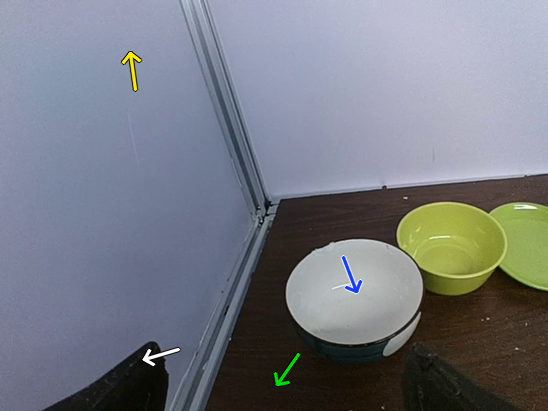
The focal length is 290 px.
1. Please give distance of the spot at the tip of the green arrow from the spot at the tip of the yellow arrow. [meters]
0.355 m
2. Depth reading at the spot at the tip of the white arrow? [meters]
0.079 m
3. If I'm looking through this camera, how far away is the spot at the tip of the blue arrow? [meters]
0.259 m
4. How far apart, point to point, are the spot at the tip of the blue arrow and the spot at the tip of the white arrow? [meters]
0.216 m
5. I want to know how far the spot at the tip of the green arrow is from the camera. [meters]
0.221 m
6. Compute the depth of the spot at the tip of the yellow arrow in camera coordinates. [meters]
0.243 m
